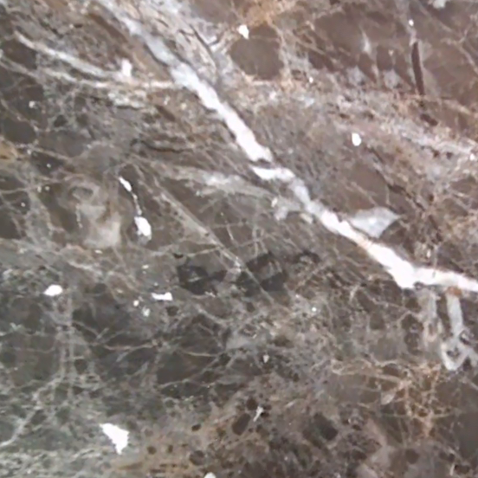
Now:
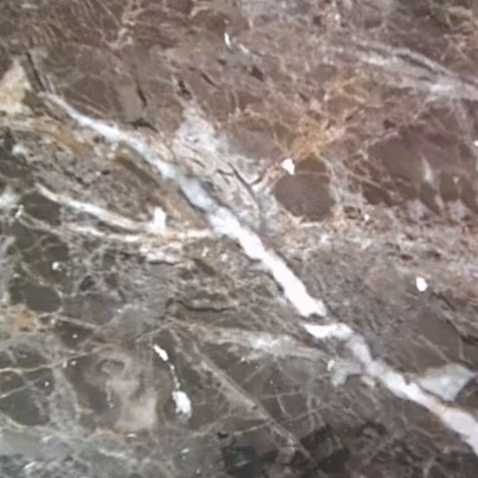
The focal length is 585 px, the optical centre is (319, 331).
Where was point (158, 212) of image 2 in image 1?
[125, 63]
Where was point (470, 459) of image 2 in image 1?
[390, 286]
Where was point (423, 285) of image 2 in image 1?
[357, 140]
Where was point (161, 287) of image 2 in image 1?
[126, 128]
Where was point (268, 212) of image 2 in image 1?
[223, 70]
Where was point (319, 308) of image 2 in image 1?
[266, 154]
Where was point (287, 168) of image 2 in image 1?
[242, 32]
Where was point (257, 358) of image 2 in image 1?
[210, 193]
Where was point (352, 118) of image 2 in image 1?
out of view
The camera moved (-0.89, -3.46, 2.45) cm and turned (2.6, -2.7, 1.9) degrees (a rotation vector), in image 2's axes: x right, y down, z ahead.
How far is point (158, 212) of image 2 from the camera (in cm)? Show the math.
In image 1: (125, 63)
Lens distortion: small, but non-square pixels can throw off triangulation
Estimated depth ≈ 15.4 cm
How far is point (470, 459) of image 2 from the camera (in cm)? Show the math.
In image 1: (390, 286)
Lens distortion: small, but non-square pixels can throw off triangulation
Estimated depth ≈ 14.4 cm
